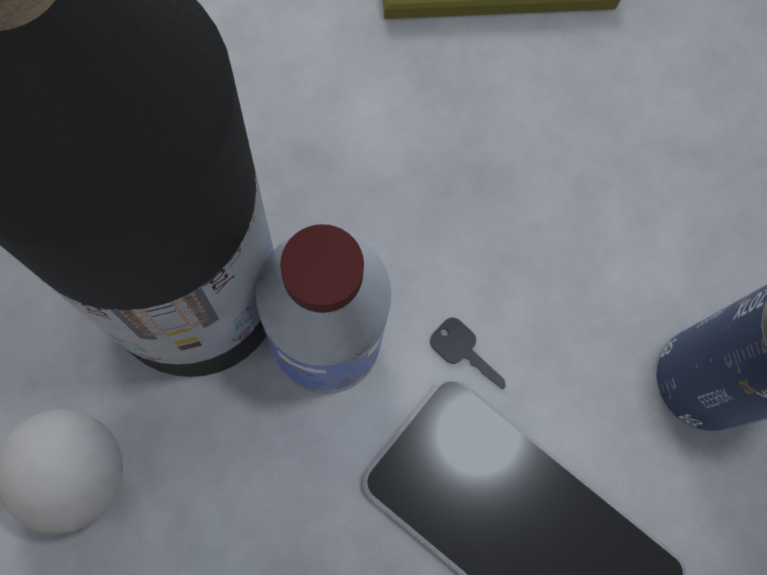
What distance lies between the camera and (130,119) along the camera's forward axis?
236mm

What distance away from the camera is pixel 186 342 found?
398 mm

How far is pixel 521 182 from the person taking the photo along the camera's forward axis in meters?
0.515

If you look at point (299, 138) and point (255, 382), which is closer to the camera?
point (255, 382)

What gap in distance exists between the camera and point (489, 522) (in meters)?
0.464

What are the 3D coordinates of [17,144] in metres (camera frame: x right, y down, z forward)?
(-0.087, -0.034, 0.230)

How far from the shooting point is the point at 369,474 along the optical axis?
0.466 m

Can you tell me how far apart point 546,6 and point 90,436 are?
0.327m

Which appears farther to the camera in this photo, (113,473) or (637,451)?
(637,451)

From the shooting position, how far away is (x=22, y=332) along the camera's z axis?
483 millimetres

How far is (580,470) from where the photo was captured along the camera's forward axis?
48.0 centimetres

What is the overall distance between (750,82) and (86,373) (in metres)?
0.388

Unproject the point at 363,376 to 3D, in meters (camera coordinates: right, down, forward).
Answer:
(-0.010, 0.044, 0.477)

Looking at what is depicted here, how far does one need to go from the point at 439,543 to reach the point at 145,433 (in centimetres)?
15.3

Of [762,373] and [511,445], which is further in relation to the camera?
[511,445]

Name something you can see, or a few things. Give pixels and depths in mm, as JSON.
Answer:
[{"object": "bottle", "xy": [323, 308], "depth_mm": 347}]

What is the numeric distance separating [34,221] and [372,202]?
0.898 ft

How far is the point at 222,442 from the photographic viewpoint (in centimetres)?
47.5
